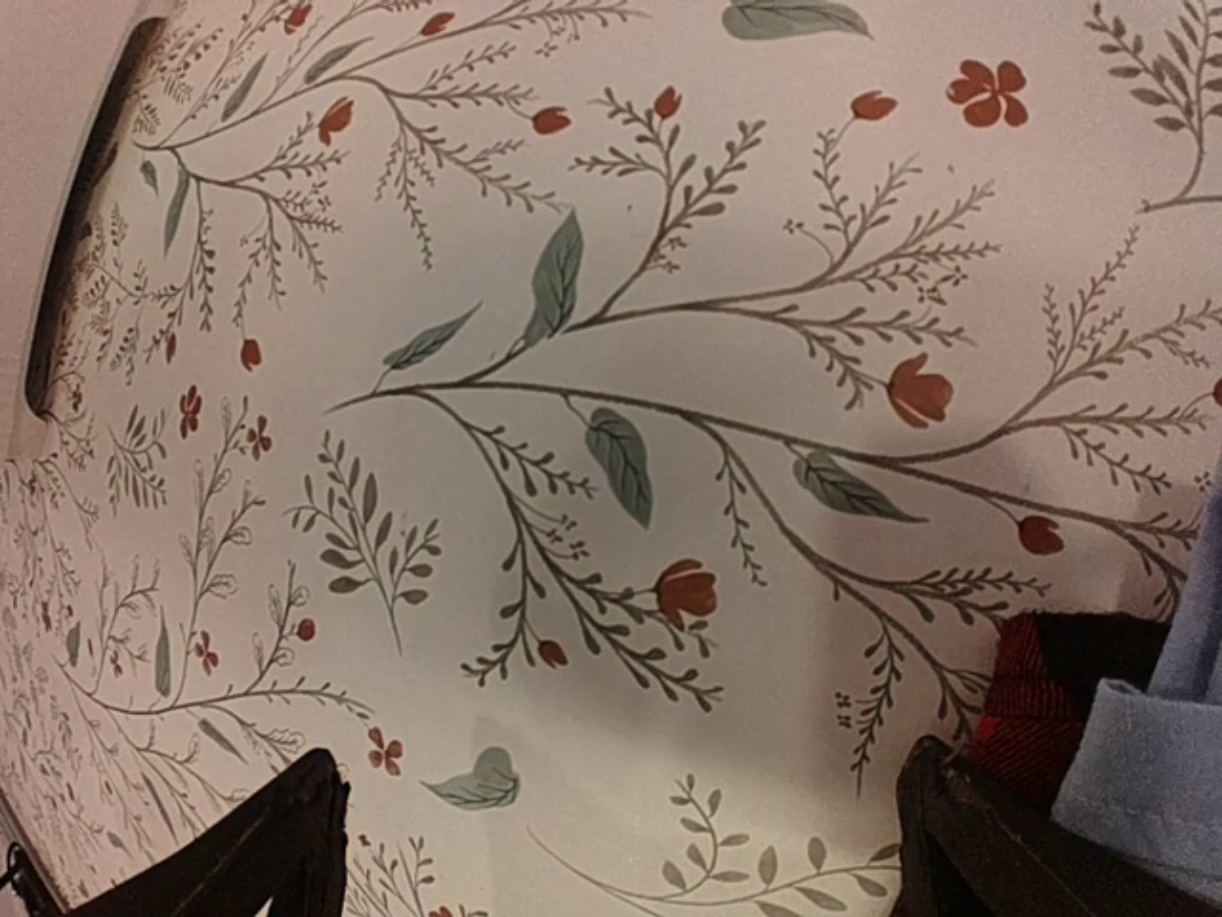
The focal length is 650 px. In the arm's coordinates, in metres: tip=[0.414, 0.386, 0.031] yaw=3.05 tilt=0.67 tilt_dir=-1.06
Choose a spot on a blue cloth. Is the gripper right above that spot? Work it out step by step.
Blue cloth: at (1104, 797)
Where the gripper would land: (668, 745)
Offset right in the picture ≈ 0.066 m
Offset up in the picture ≈ 0.009 m (as if seen from straight overhead; perspective puts the point's pixel below the landing spot)
Picture right, in the arm's axes = (cos(yaw), sin(yaw)) = (cos(3.05), sin(3.05)) = (-0.996, 0.091)
Picture up, in the arm's axes = (-sin(yaw), cos(yaw)) = (-0.091, -0.996)
Move = offset right × picture right + offset up × picture up = 0.066 × (-0.996, 0.091) + 0.009 × (-0.091, -0.996) = (-0.067, -0.003) m
New position = tip + move = (0.414, 0.386) + (-0.067, -0.003) = (0.347, 0.383) m
Length of the move = √((-0.067)² + (-0.003)²) = 0.067 m
Lined up (within 0.02 m)? 0.067 ≥ 0.02, so no
